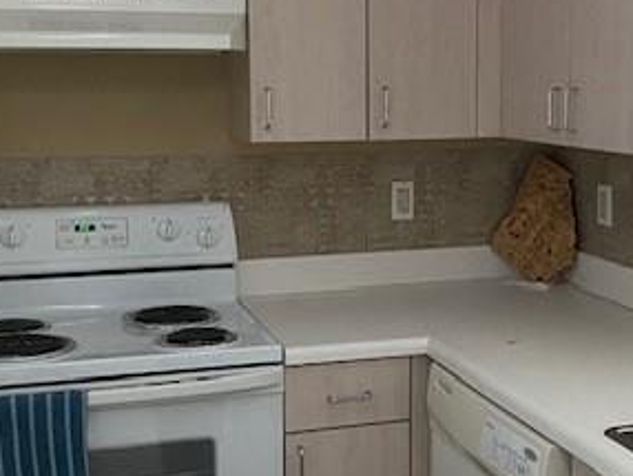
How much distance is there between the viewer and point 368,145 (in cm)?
311

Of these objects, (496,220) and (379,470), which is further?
(496,220)

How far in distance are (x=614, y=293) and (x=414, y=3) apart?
981 millimetres

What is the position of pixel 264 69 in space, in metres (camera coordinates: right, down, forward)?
(-0.13, -0.43, 2.71)

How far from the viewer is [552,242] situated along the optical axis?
3096 mm

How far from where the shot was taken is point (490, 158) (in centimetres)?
324

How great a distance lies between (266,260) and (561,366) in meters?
1.05

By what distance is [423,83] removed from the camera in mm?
2824

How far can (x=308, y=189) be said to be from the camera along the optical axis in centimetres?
307

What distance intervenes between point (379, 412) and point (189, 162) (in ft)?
3.01

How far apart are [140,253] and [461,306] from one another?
887 millimetres

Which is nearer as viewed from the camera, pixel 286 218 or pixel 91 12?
pixel 91 12

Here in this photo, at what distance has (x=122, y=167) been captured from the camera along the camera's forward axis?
294 centimetres

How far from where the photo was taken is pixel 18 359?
2369 mm

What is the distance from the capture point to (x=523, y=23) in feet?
8.86

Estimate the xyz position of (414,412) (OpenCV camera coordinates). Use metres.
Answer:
(0.24, 0.43, 2.58)

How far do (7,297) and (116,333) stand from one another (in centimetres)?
37

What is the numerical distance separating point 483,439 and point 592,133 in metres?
0.74

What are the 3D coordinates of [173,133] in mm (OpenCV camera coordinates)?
(-398, -292, 2973)

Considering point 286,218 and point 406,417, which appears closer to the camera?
point 406,417

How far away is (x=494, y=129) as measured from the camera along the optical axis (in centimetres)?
288
